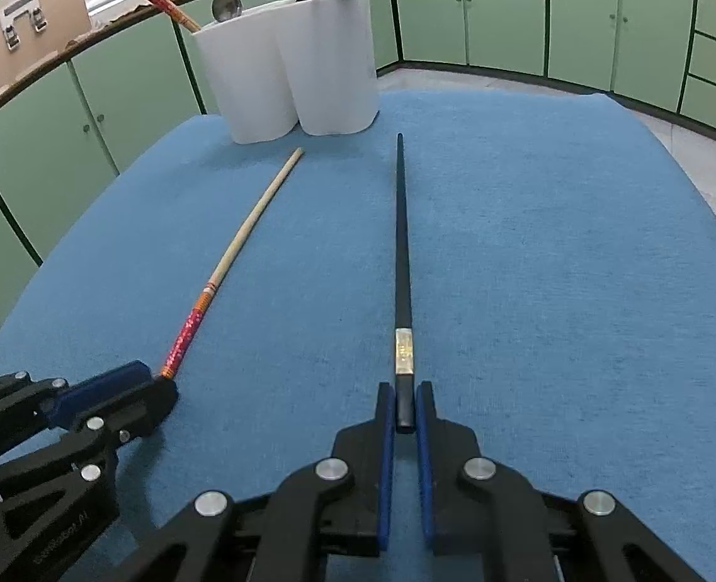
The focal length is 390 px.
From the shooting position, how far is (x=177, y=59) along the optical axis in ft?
3.86

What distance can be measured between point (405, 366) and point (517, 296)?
0.06 m

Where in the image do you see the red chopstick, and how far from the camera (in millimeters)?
(242, 234), 227 millimeters

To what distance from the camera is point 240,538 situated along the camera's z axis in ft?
0.21

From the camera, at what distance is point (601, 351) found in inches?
5.27

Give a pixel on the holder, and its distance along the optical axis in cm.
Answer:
(289, 70), 27.6 cm

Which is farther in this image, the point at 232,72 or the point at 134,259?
the point at 232,72

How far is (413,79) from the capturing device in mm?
1952

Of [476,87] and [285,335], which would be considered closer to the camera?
[285,335]

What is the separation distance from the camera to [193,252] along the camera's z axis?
0.23 metres

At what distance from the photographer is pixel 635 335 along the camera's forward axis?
0.13m

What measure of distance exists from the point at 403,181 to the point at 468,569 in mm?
208

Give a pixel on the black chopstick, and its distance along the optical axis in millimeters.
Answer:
(402, 241), 190 millimeters

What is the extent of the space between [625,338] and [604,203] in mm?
104

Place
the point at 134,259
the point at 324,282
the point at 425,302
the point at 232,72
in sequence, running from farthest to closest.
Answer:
the point at 232,72
the point at 134,259
the point at 324,282
the point at 425,302

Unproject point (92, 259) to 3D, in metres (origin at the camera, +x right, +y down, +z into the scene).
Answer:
(-0.223, -0.027, 0.266)

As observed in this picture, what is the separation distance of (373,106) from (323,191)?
0.363 ft

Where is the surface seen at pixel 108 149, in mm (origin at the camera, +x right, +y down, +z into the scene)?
(-930, -514, 1132)

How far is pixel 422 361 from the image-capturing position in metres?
0.15

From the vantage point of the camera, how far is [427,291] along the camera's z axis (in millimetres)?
174
